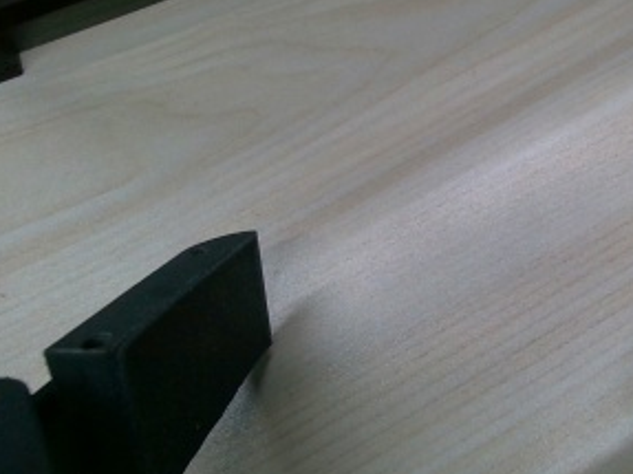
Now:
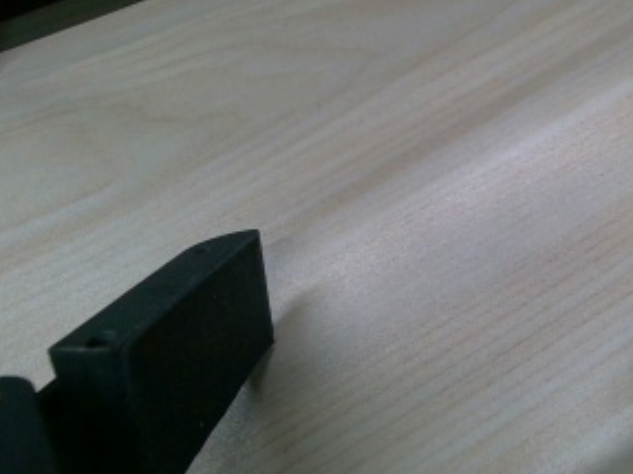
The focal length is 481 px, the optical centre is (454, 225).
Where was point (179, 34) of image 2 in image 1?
[201, 32]
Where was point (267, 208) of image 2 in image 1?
[286, 204]
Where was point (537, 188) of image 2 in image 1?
[552, 188]
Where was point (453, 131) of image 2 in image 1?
[469, 130]
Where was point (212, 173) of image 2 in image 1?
[232, 168]
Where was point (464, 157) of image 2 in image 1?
[480, 156]
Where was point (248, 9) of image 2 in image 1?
[268, 8]
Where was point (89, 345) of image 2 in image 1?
on the gripper
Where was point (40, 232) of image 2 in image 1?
[66, 224]
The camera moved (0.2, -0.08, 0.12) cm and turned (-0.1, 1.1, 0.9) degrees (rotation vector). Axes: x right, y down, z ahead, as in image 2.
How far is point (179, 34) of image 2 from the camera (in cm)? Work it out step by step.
In image 1: (201, 32)
Lens distortion: small
With the camera's turn undone = (201, 32) rotated by (0.1, -1.1, -0.9) degrees = (186, 33)
Disparity in x = 186 - 179 = 7 px, too small to triangulate
Depth ≈ 19.3 cm
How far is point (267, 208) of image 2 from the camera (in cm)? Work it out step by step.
In image 1: (286, 204)
Lens distortion: small
With the camera's turn undone = (286, 204) rotated by (0.1, -1.1, -0.9) degrees = (275, 206)
Disparity in x = 275 - 267 = 8 px, too small to triangulate
Depth ≈ 15.8 cm
